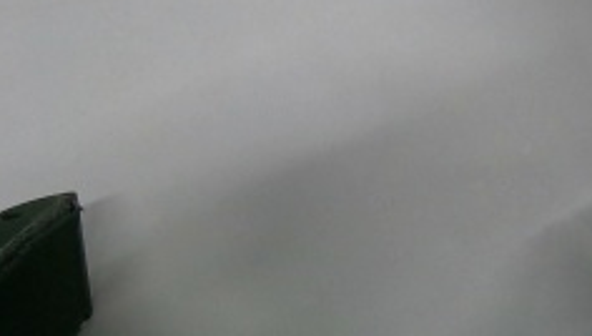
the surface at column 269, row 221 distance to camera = 10.9 centimeters
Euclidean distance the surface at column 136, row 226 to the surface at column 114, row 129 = 3.3 centimeters
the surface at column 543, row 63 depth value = 12.3 centimeters
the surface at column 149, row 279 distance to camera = 9.1 centimeters
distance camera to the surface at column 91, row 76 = 12.6 centimeters
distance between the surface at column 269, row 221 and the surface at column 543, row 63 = 7.2 centimeters
